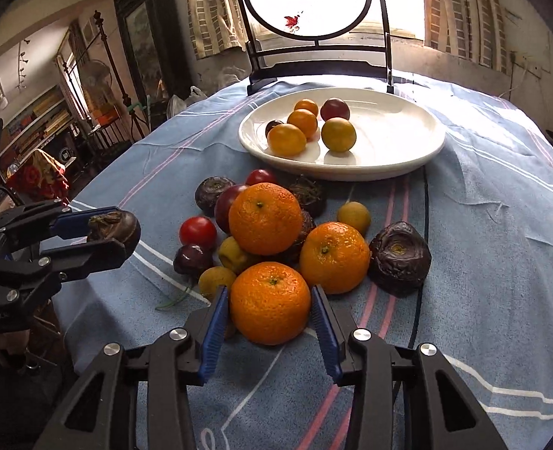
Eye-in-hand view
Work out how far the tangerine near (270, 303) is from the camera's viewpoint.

10.4cm.

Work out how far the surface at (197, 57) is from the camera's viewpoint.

98.7cm.

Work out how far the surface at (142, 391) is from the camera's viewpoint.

9.1cm.

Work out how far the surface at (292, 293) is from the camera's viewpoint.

10.8cm.

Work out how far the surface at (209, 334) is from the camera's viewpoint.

8.0cm.

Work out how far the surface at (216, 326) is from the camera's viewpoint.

8.8cm.

